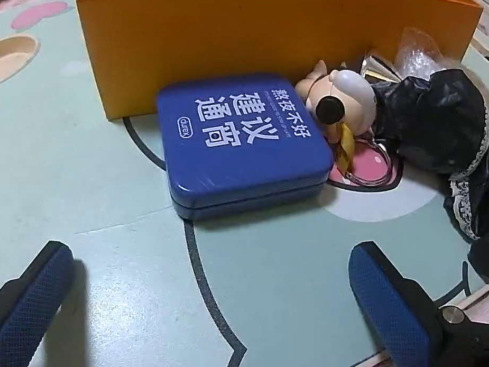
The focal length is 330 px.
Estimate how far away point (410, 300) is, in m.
0.068
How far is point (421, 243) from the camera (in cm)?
11.5
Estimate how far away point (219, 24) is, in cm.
13.2
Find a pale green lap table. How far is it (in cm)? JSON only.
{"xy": [1, 172], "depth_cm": 14.1}
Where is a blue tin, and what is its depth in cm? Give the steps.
Position in the image: (245, 143)
Endpoints: (164, 156), (319, 127)
Size in pixels = sqrt((319 - 164)^2 + (156 - 127)^2) = 158 px
Real size ≈ 6.4 cm
Depth = focal length * real size / size in pixels = 330 * 6.4 / 158 = 13.4 cm
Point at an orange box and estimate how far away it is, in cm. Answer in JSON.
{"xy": [266, 40], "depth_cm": 14.2}
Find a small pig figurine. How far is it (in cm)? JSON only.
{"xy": [345, 98], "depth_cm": 13.3}
